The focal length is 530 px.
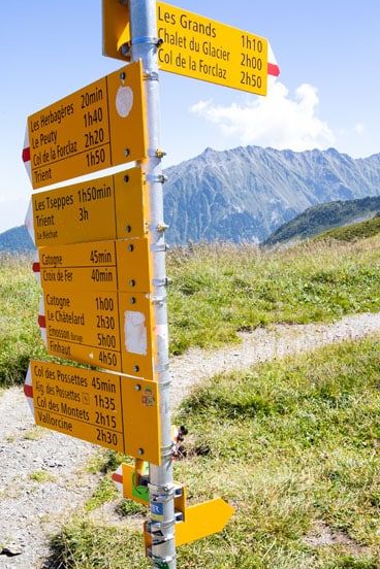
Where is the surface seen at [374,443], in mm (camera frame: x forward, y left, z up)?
(5981, -2034, -1781)

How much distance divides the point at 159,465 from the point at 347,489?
11.5ft

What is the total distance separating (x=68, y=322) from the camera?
8.71ft

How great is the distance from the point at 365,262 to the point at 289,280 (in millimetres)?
3520

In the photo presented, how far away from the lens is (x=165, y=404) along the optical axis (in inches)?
87.3

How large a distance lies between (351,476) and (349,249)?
16.1 metres

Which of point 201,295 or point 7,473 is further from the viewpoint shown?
point 201,295

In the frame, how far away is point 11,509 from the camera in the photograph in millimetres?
5384

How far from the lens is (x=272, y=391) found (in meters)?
7.36

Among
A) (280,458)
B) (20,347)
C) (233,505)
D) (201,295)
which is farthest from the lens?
(201,295)

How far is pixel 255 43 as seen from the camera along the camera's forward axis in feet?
9.12

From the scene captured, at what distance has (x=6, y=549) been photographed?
4713mm

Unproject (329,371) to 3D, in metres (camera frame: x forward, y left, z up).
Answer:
(7.86, -2.01, -1.28)

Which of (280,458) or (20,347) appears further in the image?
(20,347)

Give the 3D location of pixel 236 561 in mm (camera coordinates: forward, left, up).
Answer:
(4033, -365, -2162)

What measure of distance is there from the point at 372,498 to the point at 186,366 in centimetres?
475

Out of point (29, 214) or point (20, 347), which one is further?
point (20, 347)

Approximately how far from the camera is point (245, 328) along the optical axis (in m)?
11.4

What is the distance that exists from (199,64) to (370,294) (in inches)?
498

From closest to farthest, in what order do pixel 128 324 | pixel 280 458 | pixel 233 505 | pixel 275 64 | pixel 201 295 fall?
pixel 128 324 < pixel 275 64 < pixel 233 505 < pixel 280 458 < pixel 201 295

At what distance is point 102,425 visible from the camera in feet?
7.92

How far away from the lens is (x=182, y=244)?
55.9 ft

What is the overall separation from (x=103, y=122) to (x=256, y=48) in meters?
0.99
